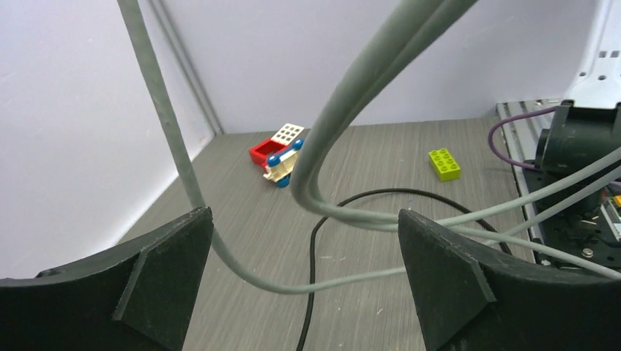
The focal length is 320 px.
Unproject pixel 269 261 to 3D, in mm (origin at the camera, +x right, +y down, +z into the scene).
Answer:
(-62, 129, 485)

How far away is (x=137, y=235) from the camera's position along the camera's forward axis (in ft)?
2.06

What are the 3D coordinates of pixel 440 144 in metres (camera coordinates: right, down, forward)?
(0.253, -0.064, 0.612)

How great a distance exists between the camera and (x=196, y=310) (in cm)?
44.7

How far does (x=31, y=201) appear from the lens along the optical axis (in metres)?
0.51

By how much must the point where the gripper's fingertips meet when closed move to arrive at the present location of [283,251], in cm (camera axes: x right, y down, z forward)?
(-4.0, 9.9, 34.6)

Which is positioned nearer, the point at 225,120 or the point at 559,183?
the point at 559,183

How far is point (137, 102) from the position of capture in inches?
27.42

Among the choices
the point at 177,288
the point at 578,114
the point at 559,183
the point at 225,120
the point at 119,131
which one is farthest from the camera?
the point at 225,120

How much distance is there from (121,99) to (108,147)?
107mm

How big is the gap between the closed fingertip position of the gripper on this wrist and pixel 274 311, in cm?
31.5

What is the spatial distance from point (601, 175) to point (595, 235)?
0.276ft

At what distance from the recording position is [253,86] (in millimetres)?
799

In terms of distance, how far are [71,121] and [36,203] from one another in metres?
0.16

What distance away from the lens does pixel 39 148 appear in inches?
20.67

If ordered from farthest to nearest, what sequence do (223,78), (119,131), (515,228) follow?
(223,78)
(119,131)
(515,228)

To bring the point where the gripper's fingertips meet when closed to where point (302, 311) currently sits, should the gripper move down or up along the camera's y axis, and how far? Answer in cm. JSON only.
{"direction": "down", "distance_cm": 15.5}

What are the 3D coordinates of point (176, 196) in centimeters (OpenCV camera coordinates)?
(-29.8, 4.2, 70.2)

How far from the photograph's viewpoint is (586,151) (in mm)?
330

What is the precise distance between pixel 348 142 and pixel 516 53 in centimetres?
35.8

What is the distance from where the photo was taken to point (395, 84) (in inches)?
27.14

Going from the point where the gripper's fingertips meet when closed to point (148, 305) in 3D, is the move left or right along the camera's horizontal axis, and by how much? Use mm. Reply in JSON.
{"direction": "left", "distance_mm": 44}

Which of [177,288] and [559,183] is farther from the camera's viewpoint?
[559,183]

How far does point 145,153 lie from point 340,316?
0.57 meters

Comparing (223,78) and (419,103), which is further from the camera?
(223,78)

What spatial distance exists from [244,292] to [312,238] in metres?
0.13

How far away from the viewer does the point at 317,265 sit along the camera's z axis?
1.503 feet
